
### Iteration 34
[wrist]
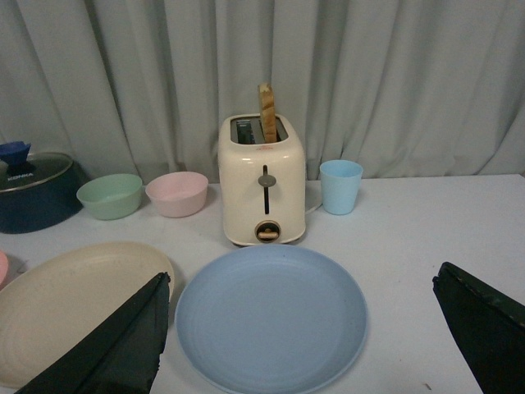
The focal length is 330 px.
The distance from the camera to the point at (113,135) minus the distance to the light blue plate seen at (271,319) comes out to 23cm.
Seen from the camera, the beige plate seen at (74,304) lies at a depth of 43cm.
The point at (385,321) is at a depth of 40cm.

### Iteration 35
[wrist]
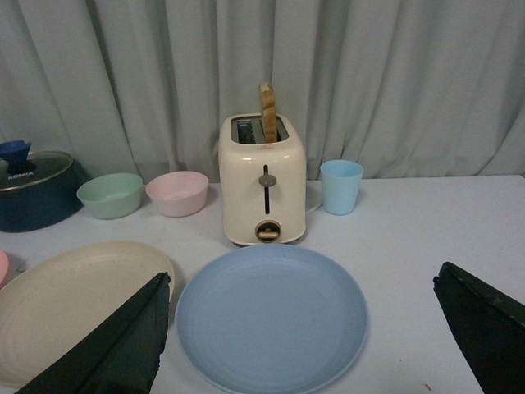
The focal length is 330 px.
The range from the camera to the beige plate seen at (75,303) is 43cm.
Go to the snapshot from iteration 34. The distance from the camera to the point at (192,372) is 35cm.
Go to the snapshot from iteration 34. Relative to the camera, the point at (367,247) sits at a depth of 52cm.
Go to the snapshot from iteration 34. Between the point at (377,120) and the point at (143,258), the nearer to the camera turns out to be the point at (143,258).
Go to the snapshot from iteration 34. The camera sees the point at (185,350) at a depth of 35cm.
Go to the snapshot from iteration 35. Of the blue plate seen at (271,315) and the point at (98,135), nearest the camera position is the blue plate seen at (271,315).
